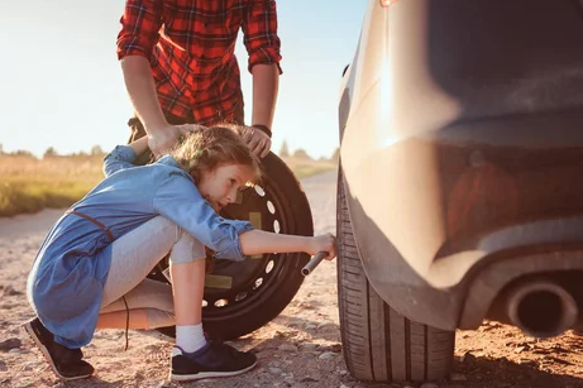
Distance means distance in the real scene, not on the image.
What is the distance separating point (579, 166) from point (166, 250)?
164cm

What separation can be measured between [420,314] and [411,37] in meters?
0.62

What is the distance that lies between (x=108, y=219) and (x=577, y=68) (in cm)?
182

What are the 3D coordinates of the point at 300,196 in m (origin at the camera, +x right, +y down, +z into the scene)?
(0.04, 0.01, 2.90)

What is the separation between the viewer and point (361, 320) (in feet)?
6.46

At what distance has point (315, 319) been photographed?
128 inches

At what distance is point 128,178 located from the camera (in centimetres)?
246

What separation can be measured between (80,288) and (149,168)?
521mm

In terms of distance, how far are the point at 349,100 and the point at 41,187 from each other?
1026 centimetres

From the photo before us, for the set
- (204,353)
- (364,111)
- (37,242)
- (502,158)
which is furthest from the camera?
(37,242)

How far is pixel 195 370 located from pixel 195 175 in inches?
29.2

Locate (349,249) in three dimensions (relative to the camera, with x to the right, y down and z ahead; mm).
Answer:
(183, 174, 1916)

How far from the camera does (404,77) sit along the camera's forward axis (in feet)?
4.41

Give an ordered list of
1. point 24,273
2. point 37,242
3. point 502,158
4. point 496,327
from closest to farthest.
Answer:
1. point 502,158
2. point 496,327
3. point 24,273
4. point 37,242

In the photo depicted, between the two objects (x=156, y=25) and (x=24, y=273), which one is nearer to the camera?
(x=156, y=25)

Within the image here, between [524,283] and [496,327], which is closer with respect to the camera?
[524,283]

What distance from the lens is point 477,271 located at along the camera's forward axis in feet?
4.03

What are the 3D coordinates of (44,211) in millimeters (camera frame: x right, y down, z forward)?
(-3872, 274, 9804)

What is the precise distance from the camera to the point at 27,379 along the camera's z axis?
93.8 inches

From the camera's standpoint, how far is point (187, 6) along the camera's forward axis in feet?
10.3

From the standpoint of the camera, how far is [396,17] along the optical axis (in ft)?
4.56

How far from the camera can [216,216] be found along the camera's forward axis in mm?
2224
